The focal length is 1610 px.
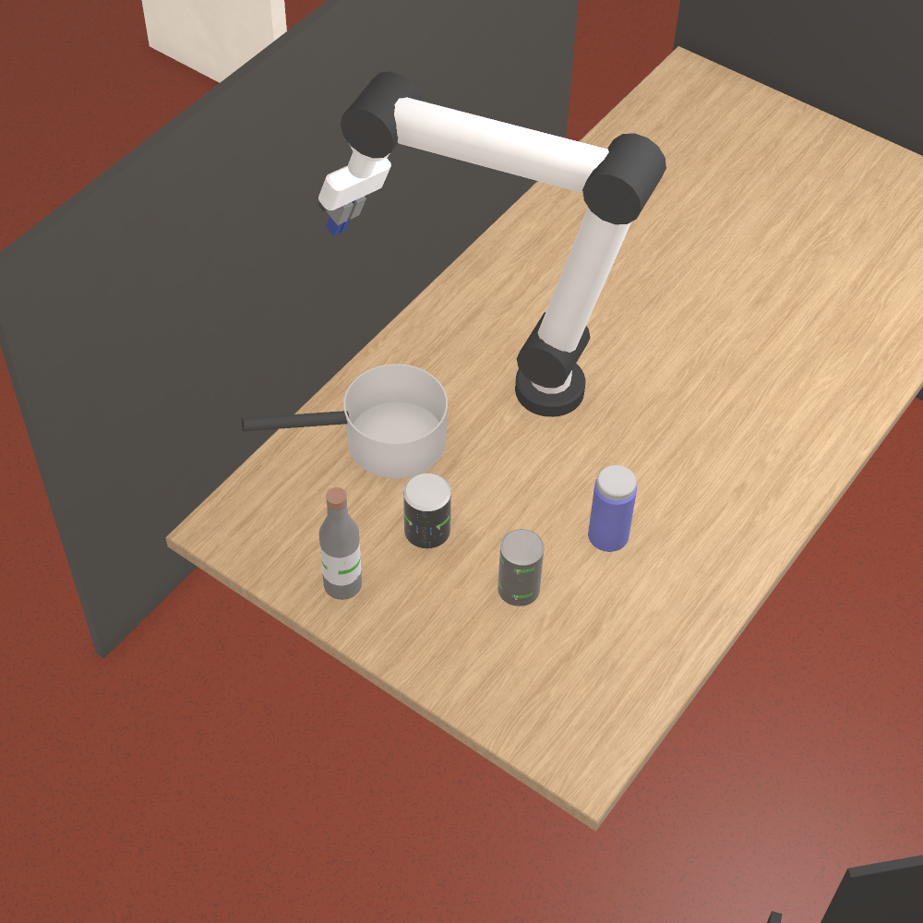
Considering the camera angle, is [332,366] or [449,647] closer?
[449,647]

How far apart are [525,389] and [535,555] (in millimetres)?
410

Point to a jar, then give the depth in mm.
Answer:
(612, 508), 2464 mm

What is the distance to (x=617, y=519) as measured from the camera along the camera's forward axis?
2486 mm

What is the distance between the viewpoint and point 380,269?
10.871 feet

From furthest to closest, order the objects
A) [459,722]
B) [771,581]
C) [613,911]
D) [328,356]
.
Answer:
1. [328,356]
2. [613,911]
3. [771,581]
4. [459,722]

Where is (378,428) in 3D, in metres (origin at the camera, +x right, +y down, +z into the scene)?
(-0.139, -0.055, 2.704)

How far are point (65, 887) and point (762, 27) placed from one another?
2102mm

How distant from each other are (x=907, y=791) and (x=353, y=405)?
1278 millimetres

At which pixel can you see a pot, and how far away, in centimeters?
(383, 420), 271.5 centimeters

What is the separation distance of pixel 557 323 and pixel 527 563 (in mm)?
415

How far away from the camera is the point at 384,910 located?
284.3 centimetres

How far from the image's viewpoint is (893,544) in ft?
10.99

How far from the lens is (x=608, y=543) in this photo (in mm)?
2537

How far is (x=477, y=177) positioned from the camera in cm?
348.1

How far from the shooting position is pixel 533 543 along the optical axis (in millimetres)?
2422

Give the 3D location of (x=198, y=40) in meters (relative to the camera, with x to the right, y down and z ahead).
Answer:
(-0.677, -1.086, 4.146)

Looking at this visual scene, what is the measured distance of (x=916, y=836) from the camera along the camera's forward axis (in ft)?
9.67

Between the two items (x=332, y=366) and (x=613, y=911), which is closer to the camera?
(x=613, y=911)
